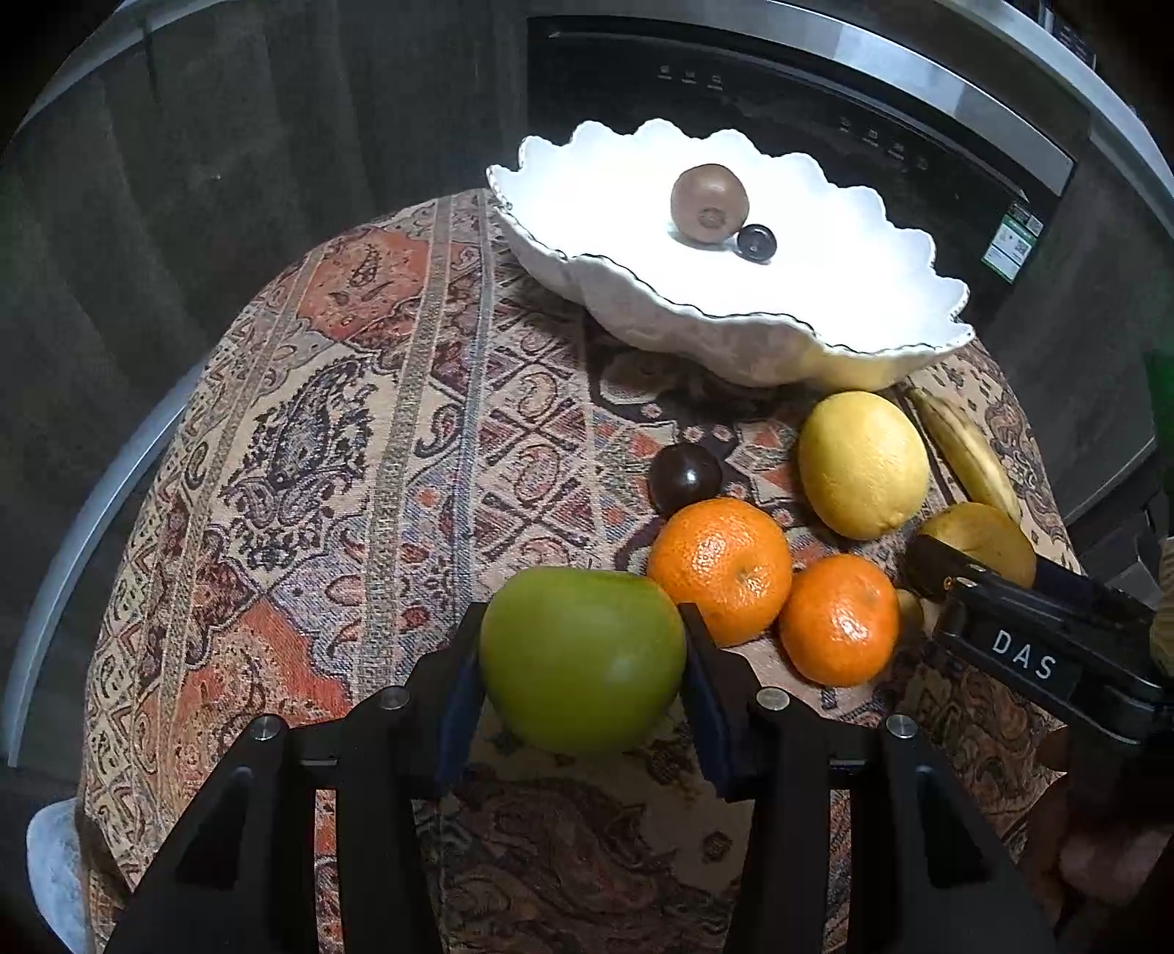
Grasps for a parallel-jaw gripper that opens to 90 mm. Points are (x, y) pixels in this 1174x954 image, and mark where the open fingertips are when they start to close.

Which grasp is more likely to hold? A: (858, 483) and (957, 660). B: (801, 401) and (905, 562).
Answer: B

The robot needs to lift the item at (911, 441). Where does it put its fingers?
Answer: [[781, 410], [915, 549]]

